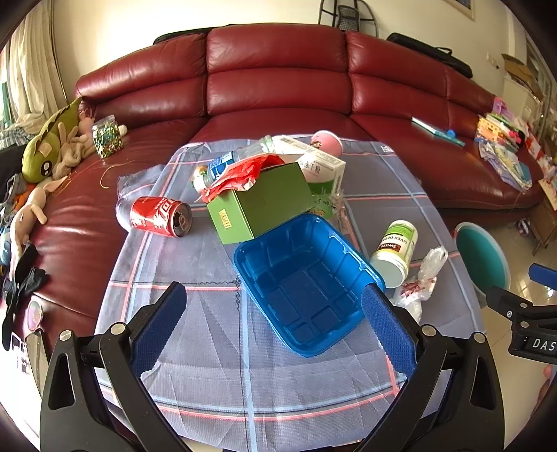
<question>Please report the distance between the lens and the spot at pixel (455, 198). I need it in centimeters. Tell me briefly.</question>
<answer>Depth: 56.8 cm.</answer>
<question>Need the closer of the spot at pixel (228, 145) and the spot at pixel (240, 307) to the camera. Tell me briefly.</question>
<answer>That's the spot at pixel (240, 307).</answer>
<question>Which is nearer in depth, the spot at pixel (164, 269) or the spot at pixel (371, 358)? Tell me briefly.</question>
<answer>Closer: the spot at pixel (371, 358)</answer>
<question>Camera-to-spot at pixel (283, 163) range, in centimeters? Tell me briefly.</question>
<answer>The camera is 24.0 cm from the spot at pixel (283, 163).</answer>
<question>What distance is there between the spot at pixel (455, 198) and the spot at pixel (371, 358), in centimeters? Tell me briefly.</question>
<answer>Roughly 72.1 cm.</answer>
